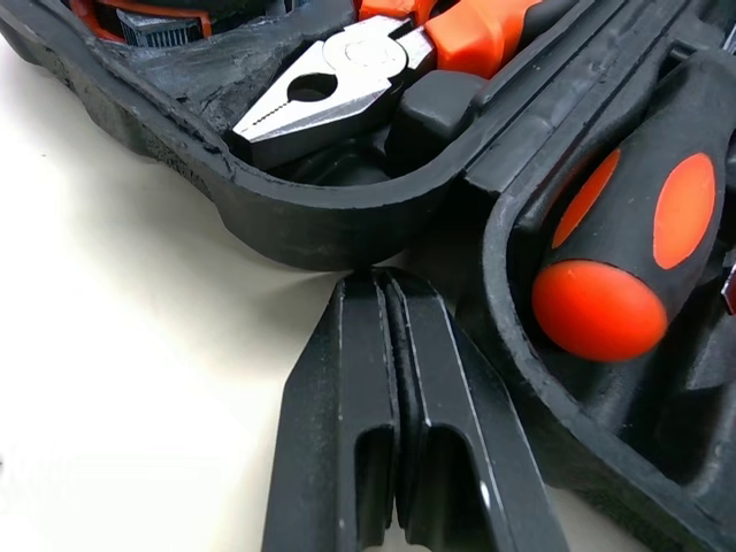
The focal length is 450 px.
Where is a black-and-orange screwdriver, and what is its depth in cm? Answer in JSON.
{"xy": [635, 235], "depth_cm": 7.9}
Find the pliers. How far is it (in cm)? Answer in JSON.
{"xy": [340, 89], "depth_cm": 9.7}
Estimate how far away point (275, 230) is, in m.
0.082
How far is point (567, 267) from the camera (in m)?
0.080
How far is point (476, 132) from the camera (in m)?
0.086
